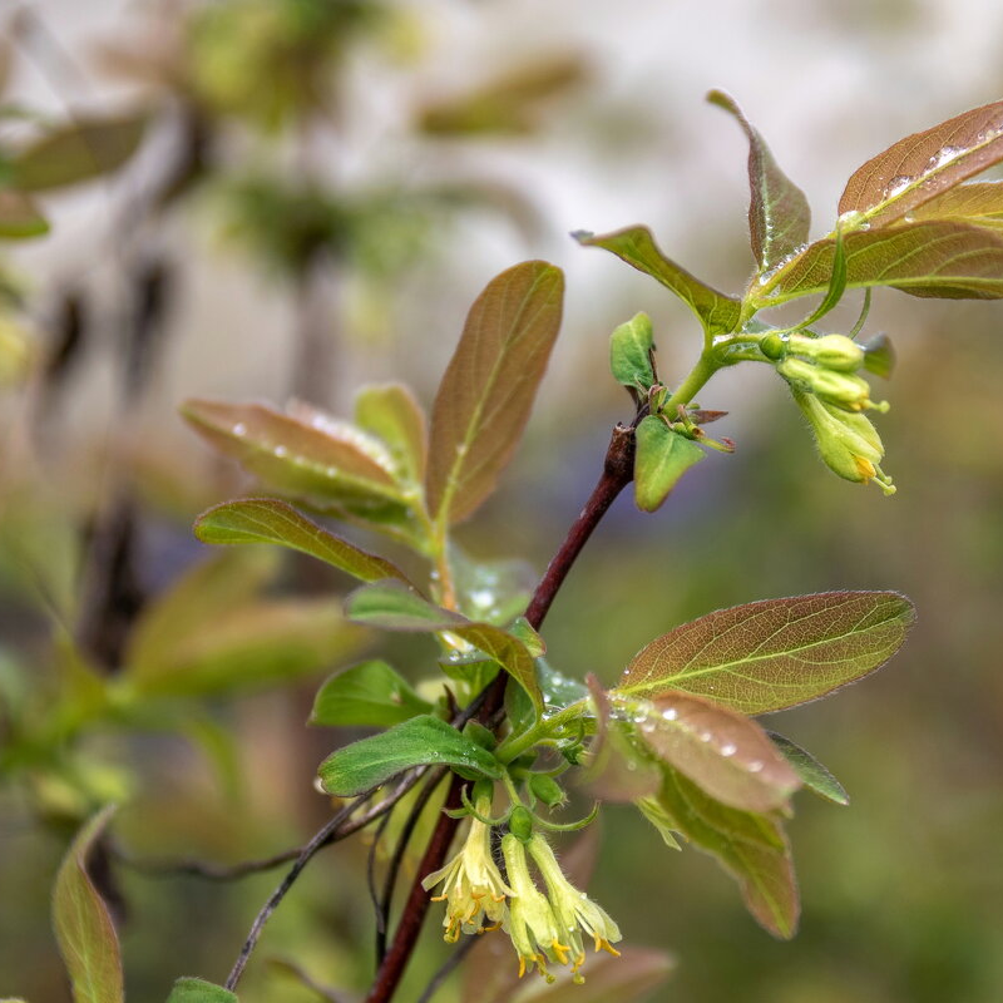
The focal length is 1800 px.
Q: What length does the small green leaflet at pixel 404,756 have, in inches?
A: 0.8
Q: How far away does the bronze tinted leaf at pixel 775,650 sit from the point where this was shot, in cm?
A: 21.0
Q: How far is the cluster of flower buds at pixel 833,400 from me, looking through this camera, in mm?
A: 206
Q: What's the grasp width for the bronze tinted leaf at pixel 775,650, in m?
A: 0.013
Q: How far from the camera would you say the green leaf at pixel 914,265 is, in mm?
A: 203
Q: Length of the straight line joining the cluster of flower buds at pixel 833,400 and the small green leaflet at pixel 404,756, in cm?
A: 6.3
